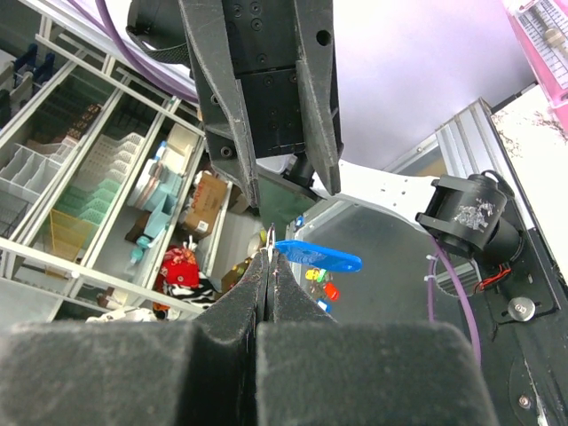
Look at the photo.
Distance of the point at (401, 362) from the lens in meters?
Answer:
0.03 m.
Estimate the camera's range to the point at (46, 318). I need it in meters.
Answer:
Its depth is about 2.04 m.
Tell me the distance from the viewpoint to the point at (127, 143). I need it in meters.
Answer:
Approximately 2.37 m.
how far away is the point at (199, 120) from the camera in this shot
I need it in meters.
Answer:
Looks like 2.64 m.
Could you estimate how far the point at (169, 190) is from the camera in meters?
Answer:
2.21 m.
